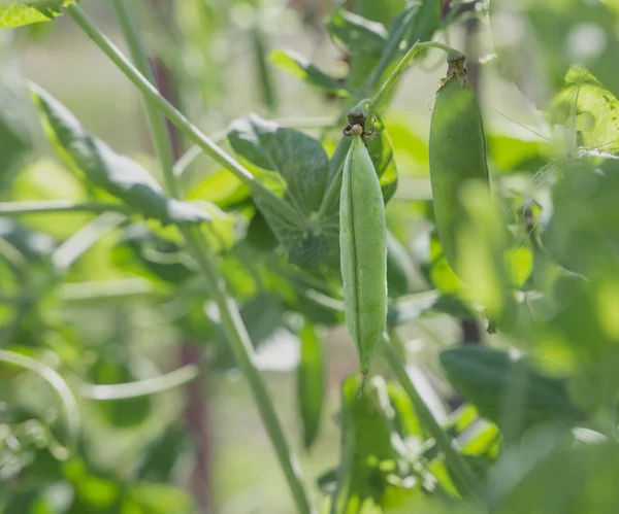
Prompt: Could you check if the green leaf near x=108, y=165 is closer to the camera than 85 cm?
Response: Yes

Prompt: What's the distance from my viewpoint to the surface at x=571, y=95?
Response: 37.8 cm

Prompt: Check which of the plant stalk near x=430, y=421 and the pea pod swelling from seed near x=362, y=250 is farther from the camera.
Response: The plant stalk

